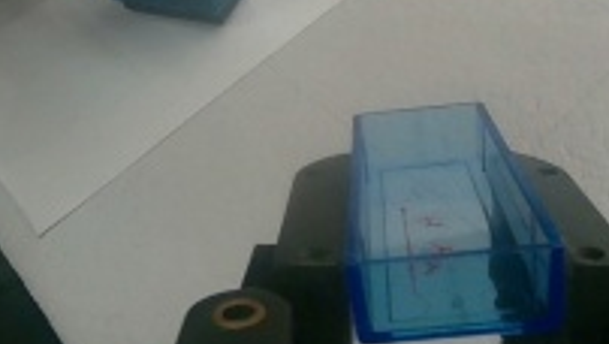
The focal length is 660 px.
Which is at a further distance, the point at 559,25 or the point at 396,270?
the point at 559,25

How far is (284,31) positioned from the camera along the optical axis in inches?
9.64

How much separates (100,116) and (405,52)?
0.369ft

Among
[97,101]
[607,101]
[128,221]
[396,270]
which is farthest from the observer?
[97,101]

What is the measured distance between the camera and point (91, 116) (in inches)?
9.72

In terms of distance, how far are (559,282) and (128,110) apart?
19.8 cm

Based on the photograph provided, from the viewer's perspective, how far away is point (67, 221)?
0.22 metres

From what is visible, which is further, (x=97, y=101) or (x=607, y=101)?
(x=97, y=101)

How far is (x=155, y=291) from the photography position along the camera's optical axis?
7.97 inches

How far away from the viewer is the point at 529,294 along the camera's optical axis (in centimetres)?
7.3

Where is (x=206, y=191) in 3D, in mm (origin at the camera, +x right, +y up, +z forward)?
(-31, -6, 216)

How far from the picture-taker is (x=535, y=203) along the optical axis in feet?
0.26

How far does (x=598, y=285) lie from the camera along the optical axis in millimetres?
71

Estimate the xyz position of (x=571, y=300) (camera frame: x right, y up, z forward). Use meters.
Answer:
(0.030, -0.015, 0.072)

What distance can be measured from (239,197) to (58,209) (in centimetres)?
6.4

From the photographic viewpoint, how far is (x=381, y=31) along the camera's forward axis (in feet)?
0.76

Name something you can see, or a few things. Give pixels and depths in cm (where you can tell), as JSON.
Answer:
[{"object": "paper", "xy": [107, 82], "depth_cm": 25.4}, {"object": "clear blue stamp cap", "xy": [453, 224]}]

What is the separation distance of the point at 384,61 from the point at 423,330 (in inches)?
6.30
